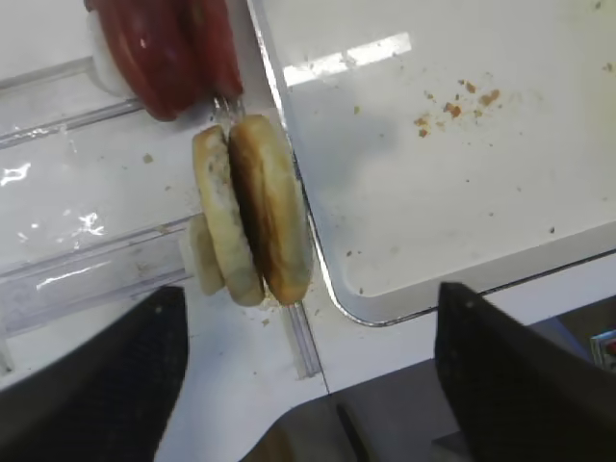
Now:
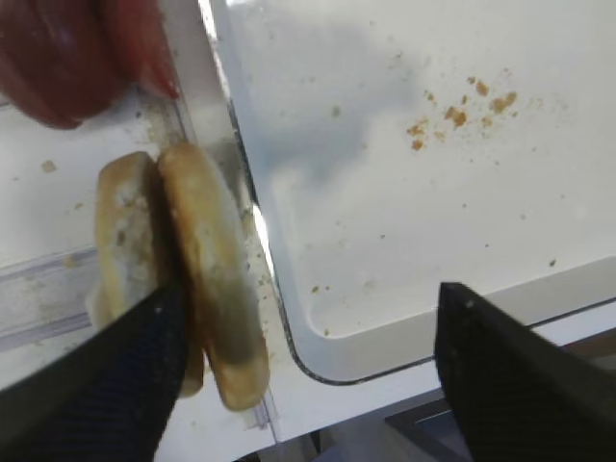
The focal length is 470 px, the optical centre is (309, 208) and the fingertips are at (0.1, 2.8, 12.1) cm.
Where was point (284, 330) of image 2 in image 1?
[327, 284]
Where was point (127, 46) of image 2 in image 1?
[211, 53]
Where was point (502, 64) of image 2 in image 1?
[485, 68]
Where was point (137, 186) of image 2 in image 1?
[220, 137]
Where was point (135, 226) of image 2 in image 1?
[219, 161]
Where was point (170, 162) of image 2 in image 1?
[240, 124]
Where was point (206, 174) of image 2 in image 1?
[265, 122]
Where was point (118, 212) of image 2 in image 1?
[209, 151]
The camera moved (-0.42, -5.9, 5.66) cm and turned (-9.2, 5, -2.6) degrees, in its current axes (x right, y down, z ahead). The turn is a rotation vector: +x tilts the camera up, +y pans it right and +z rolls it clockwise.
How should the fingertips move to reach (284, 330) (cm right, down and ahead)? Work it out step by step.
Same point in image 1: (327, 284)
Lens distortion: small
Without the rotation = (327, 284) rotated by (9.2, -5, 2.6) degrees = (284, 208)
Shift in y = 208 - 330 = -122 px
Pixels from centre = 208 - 208 = 0 px
Depth = (focal length * move down - pixels from centre * move ahead) / shift = (470 * (-5.9) - 0 * 5.66) / (-122) = (-2773 - 0) / (-122) = -2773 / (-122) = 22.7 cm
Right of the camera = (x - centre x) * depth / focal length = (284 - 309) * 22.7 / 470 = -1.2 cm
Down from the camera = (y - centre y) * depth / focal length = (330 - 208) * 22.7 / 470 = 5.9 cm
Offset = (right, down, depth) - fingertips = (-1.2, 5.9, 22.7) - (0.1, 2.8, 12.1) = (-1.3, 3.1, 10.6) cm
Between the fingers? no
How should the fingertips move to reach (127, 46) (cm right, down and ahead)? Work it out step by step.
Same point in image 1: (211, 53)
Lens distortion: small
Without the rotation = (211, 53) rotated by (9.2, -5, 2.6) degrees = (168, -47)
Shift in y = -47 - 46 = -93 px
Pixels from centre = -47 - 208 = -255 px
Depth = (focal length * move down - pixels from centre * move ahead) / shift = (470 * (-5.9) - (-255) * 5.66) / (-93) = (-2773 - (-1443.3)) / (-93) = -1329.7 / (-93) = 14.3 cm
Right of the camera = (x - centre x) * depth / focal length = (127 - 309) * 14.3 / 470 = -5.5 cm
Down from the camera = (y - centre y) * depth / focal length = (46 - 208) * 14.3 / 470 = -4.9 cm
Offset = (right, down, depth) - fingertips = (-5.5, -4.9, 14.3) - (0.1, 2.8, 12.1) = (-5.6, -7.7, 2.2) cm
Between the fingers? no
